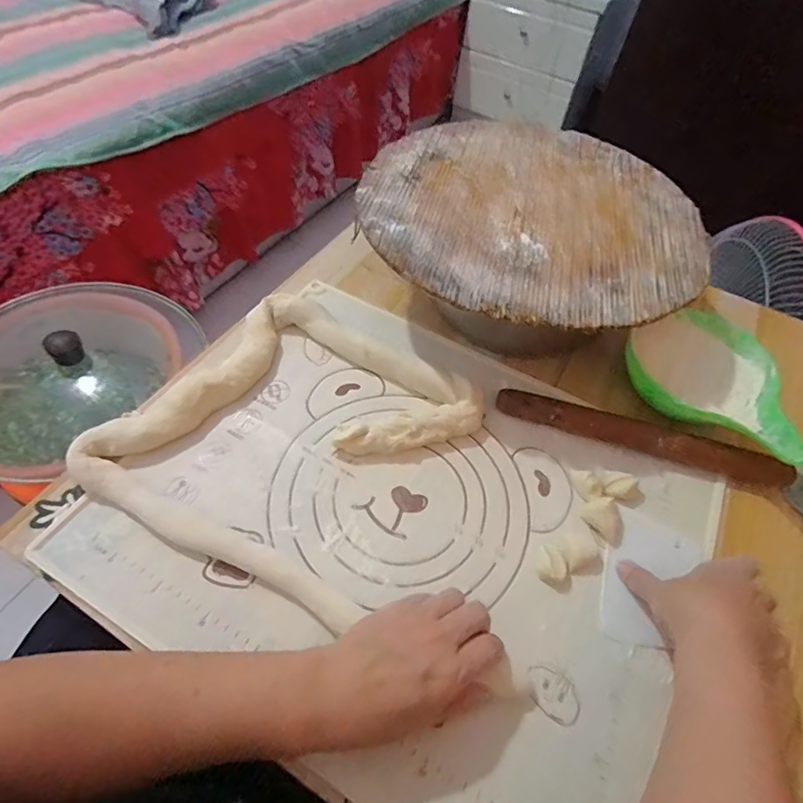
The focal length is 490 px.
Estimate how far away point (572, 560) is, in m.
0.408
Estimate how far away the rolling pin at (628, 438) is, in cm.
48.2
